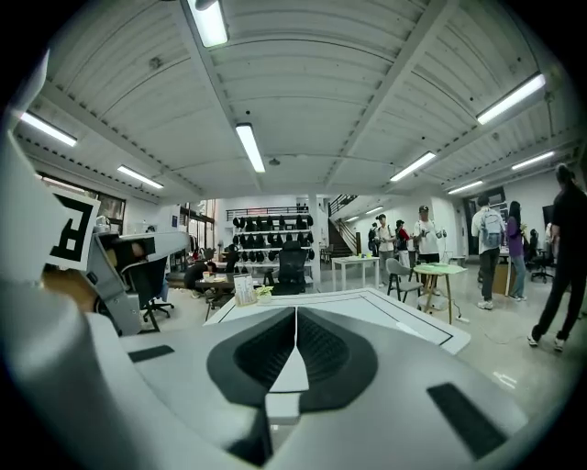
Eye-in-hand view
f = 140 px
Input: In this image, which is closer: point (277, 110) or the table at (386, 307)?
Output: Should be the table at (386, 307).
Input: Does the gap between the lens and point (342, 148) exceed 1 metre? True or false?
Output: true
Input: depth of point (327, 178)
(Unit: meters)
Output: 3.51 metres.
